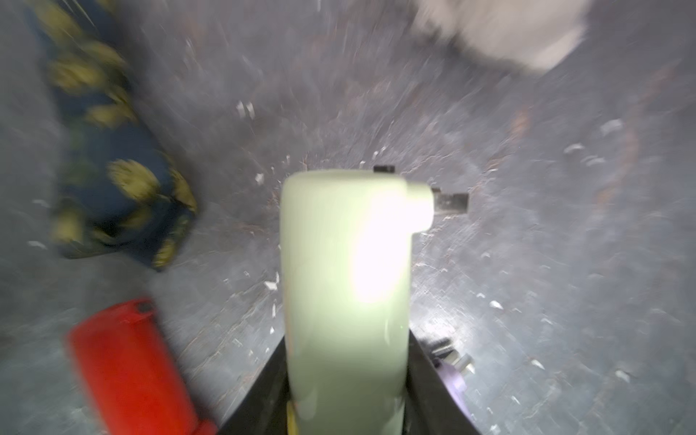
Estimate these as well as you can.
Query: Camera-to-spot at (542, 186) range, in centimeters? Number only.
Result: 20.6
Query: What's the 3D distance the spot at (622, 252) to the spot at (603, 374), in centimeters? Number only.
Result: 9.6
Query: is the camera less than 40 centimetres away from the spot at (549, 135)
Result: yes
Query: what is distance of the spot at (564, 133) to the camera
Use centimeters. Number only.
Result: 21.3
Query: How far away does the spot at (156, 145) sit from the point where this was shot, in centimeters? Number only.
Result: 15.9
